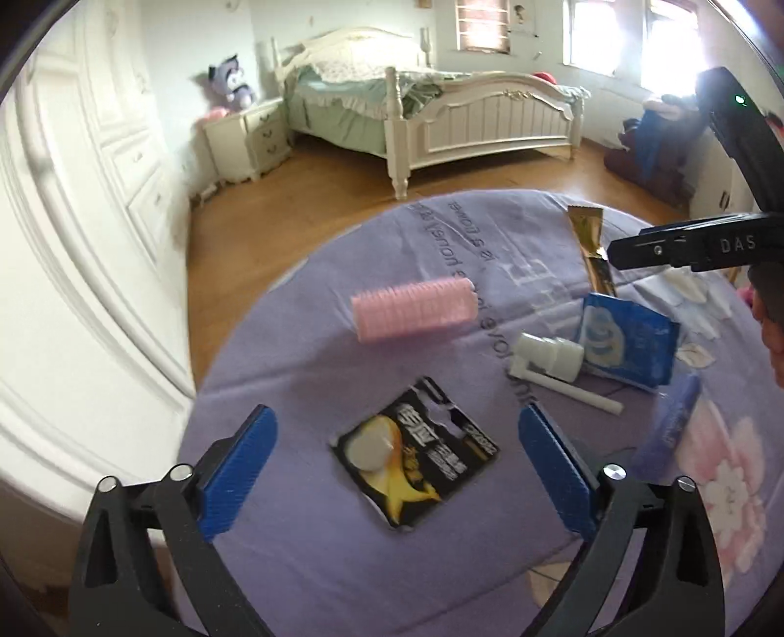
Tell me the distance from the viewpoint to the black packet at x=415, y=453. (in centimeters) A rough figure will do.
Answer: 13 cm.
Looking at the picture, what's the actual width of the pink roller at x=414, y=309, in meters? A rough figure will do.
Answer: 0.03 m.
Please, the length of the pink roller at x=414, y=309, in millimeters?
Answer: 71 mm.
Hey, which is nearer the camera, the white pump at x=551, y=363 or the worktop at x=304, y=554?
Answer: The worktop.
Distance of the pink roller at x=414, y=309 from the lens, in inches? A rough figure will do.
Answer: 6 in.
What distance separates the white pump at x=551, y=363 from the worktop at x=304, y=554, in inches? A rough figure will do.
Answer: 6 in.
